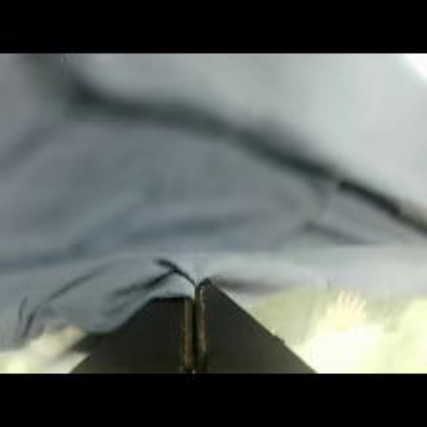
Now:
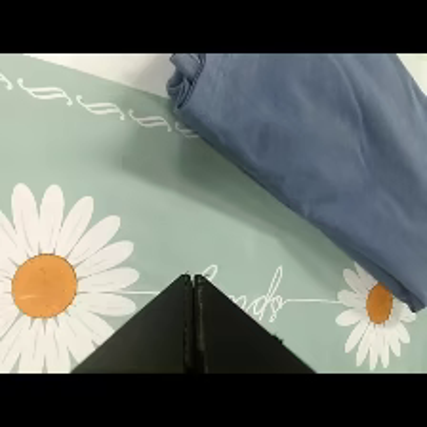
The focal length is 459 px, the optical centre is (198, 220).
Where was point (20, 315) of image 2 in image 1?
out of view
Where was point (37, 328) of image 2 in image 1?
out of view
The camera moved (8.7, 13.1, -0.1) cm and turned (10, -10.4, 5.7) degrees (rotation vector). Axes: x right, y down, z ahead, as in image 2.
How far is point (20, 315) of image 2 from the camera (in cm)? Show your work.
Match in image 1: out of view, so can't triangulate
Depth by eye ≈ 26.6 cm
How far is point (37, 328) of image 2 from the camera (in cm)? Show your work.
Match in image 1: out of view, so can't triangulate
Depth by eye ≈ 27.1 cm
